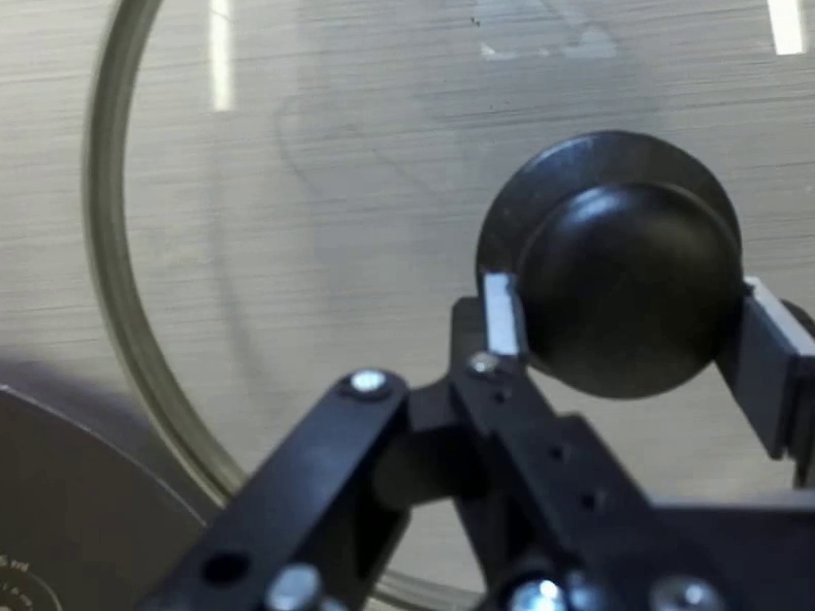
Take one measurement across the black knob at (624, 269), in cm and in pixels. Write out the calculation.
Actual size ≈ 5.7 cm
Edges: (547, 149), (692, 376)
Apparent size = √((692 − 547)² + (376 − 149)²) = 269 px
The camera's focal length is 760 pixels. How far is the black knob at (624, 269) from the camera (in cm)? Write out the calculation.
Distance = focal length × actual size ÷ apparent size = 760 × 5.7 ÷ 269 = 16.1 cm
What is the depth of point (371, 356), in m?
0.315
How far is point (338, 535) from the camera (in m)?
0.096
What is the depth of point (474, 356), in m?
0.130
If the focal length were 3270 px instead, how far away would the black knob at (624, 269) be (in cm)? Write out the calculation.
Distance = focal length × actual size ÷ apparent size = 3270 × 5.7 ÷ 269 = 69.3 cm
